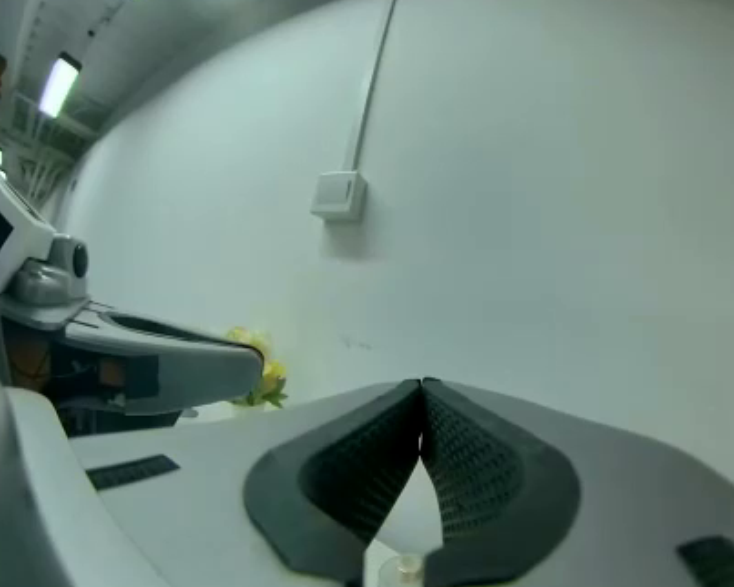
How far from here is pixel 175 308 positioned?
0.787 m

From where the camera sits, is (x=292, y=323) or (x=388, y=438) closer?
(x=388, y=438)

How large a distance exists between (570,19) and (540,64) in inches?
8.56

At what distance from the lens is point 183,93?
3.591 ft

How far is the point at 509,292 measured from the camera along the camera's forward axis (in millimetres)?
386

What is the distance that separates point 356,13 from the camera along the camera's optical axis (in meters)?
0.629

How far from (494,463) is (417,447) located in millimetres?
50

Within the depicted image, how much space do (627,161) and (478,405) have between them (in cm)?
51.9

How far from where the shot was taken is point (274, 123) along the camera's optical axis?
689 millimetres

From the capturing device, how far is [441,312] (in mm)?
431

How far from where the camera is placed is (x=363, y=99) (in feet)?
1.816

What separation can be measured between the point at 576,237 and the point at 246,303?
670 mm

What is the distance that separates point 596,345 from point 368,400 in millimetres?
396

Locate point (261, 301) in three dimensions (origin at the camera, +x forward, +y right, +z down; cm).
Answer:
(61.1, -23.0, 2.2)

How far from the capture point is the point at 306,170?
59.9 centimetres

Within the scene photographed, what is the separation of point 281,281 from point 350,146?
0.324 meters

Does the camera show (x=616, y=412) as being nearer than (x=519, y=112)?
Yes

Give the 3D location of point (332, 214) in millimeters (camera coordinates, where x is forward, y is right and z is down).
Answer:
(509, -68, -146)

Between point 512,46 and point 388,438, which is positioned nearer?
point 388,438

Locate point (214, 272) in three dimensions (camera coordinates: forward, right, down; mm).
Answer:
(710, -403, -42)

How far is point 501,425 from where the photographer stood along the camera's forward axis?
0.075m
